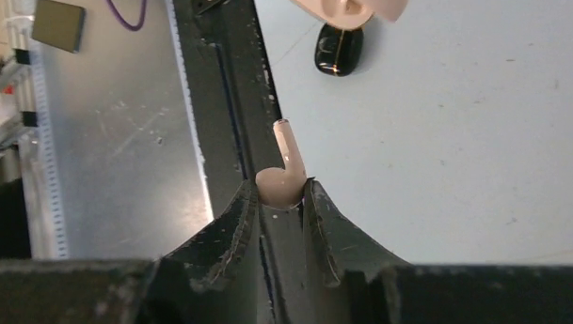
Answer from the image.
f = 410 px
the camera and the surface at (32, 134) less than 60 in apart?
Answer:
Yep
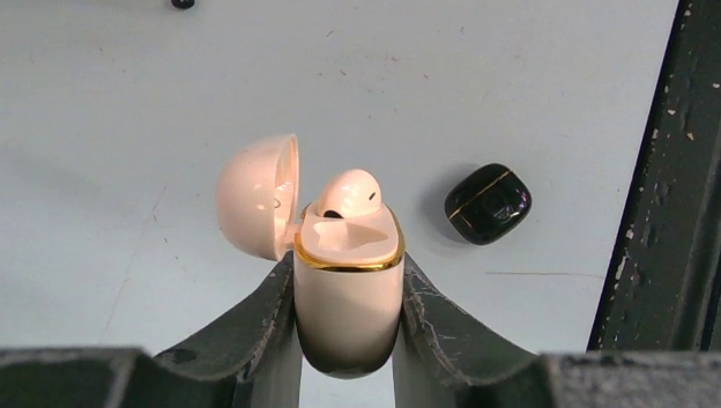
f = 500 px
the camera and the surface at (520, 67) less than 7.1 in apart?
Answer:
Nope
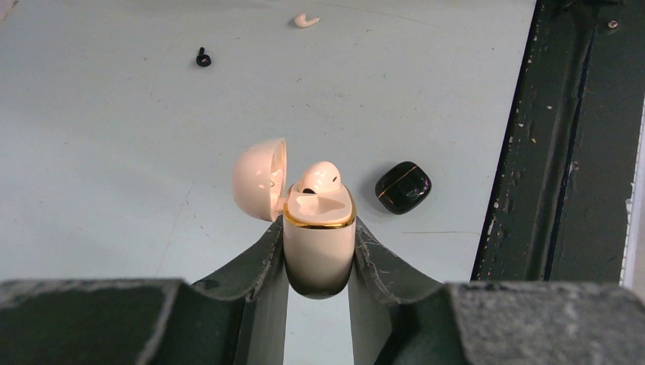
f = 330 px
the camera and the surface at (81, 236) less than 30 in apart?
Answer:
Yep
